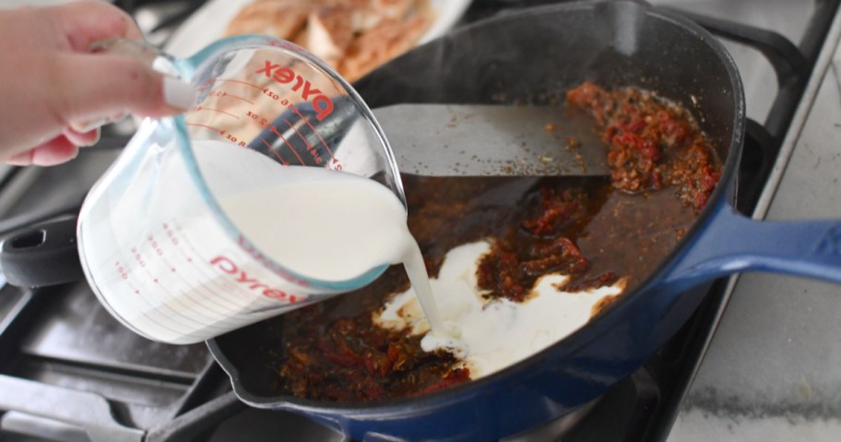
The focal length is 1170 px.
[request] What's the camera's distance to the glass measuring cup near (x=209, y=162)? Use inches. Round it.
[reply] About 17 inches
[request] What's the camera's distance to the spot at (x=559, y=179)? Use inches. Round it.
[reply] About 23 inches
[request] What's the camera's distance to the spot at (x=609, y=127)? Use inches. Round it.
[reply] About 23 inches
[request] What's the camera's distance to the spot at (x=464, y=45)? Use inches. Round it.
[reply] About 25 inches
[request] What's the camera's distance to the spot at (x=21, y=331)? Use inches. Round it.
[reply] About 24 inches
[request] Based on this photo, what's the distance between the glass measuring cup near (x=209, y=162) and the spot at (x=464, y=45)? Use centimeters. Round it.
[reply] About 22 centimeters
